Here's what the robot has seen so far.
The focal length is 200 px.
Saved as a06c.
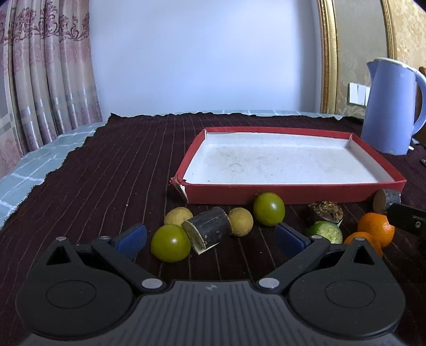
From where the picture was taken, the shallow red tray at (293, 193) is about 19.9cm away.
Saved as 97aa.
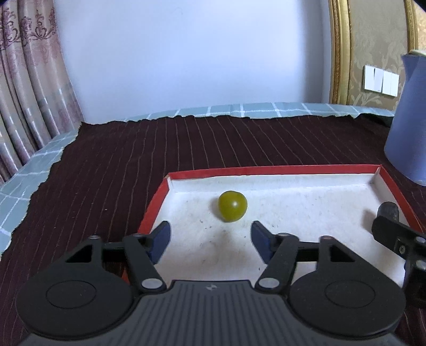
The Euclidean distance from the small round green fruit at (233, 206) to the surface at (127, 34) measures 83.0cm.
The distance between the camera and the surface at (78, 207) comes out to 27.1cm.
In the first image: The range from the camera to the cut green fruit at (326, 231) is 14.4cm.
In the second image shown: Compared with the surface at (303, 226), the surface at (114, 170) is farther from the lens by 13.8cm.
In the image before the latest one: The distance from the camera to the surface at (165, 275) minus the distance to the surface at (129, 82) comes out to -77.1cm.
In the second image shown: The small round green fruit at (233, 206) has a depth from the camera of 20.9cm.
